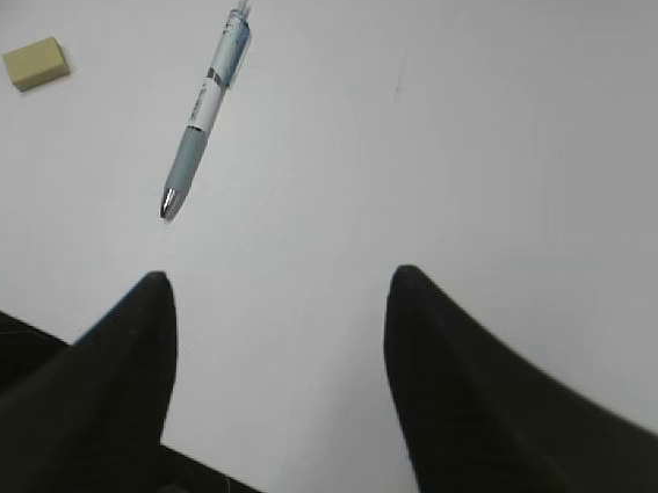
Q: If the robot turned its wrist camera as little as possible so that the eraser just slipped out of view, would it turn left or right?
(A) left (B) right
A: B
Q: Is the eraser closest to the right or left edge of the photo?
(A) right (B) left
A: B
